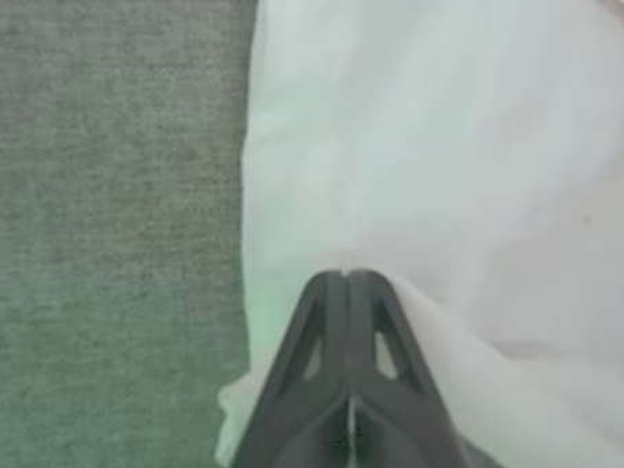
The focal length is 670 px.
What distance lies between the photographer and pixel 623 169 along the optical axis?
0.140m

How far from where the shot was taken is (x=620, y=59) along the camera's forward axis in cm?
13.9

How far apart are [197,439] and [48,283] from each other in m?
0.039

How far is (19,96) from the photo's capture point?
124mm

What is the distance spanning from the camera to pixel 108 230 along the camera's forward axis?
0.411 ft

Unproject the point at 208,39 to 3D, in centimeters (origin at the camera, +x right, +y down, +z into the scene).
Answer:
(-2.0, -3.8, 12.9)

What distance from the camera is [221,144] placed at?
12.8cm

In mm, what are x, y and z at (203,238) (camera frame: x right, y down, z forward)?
(-20, 1, 127)

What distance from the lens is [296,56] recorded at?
0.400ft

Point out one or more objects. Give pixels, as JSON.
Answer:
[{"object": "white sleeve", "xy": [472, 117]}]

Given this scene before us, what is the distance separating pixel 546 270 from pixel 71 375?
0.093 meters

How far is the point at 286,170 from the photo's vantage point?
122mm

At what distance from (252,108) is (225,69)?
1.3 centimetres

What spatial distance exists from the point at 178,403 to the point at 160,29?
0.070 m

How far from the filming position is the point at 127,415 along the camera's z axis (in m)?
0.125
